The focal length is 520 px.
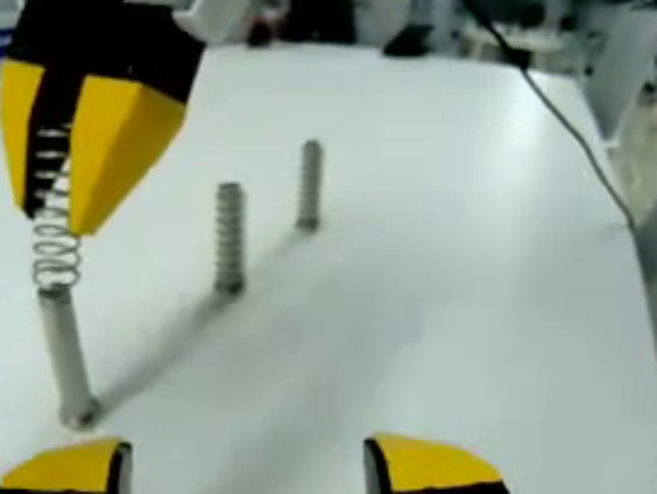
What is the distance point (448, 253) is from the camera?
1.080 feet

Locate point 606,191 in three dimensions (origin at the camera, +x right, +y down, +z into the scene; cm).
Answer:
(28.7, -4.8, 47.4)

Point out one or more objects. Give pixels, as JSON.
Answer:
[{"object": "small coil spring", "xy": [52, 240]}]

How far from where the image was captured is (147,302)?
251mm

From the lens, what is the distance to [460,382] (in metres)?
0.218

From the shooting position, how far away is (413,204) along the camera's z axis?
40.2cm

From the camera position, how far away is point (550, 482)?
0.167 metres

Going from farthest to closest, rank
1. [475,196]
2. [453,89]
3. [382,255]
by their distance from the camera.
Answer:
[453,89]
[475,196]
[382,255]

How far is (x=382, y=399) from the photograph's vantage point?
8.13 inches

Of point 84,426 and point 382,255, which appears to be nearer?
point 84,426

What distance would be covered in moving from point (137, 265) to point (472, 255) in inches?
8.20

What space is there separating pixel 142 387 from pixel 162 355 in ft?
0.073

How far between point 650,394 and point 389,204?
0.796 feet

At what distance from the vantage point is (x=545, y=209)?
41.6 cm

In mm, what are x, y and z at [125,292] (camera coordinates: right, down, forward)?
(-105, 25, 256)

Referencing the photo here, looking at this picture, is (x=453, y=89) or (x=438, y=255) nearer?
(x=438, y=255)

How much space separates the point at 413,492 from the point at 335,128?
547 mm

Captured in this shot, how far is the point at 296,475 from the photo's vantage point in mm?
168
